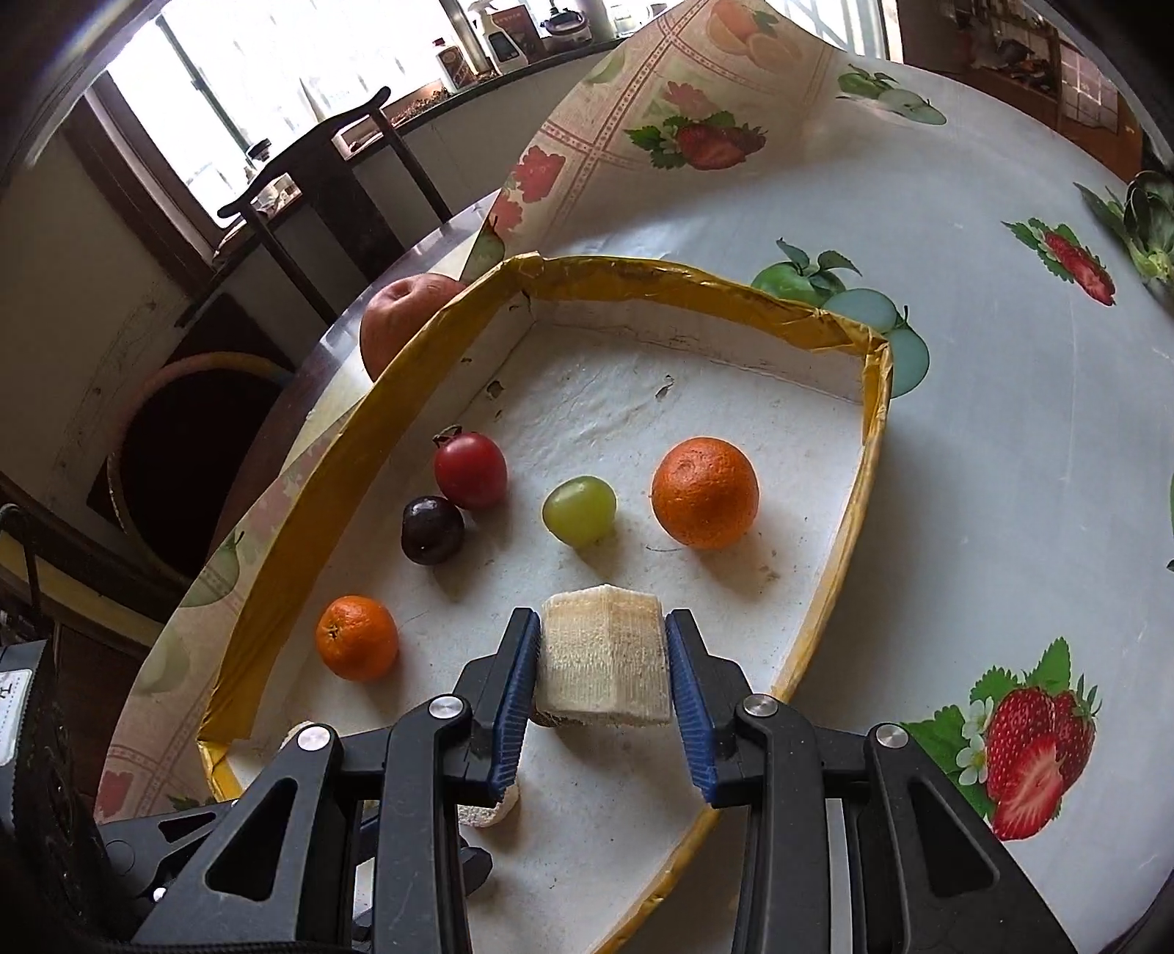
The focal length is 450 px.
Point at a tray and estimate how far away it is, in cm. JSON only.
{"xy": [585, 365], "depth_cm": 20.9}
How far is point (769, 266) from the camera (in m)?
0.191
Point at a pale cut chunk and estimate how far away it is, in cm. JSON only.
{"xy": [601, 660], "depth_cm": 10.2}
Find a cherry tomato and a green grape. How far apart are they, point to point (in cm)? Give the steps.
Cherry tomato: at (467, 465), depth ≈ 17.3 cm
Green grape: at (580, 508), depth ≈ 15.5 cm
Offset in the image plane ≈ 4.9 cm
Depth offset = 17.3 - 15.5 = 1.8 cm
Distance = sqrt(offset in the image plane^2 + depth offset^2) = sqrt(4.9^2 + 1.8^2) = 5.2 cm
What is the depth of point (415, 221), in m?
0.868
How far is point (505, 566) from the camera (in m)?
0.175
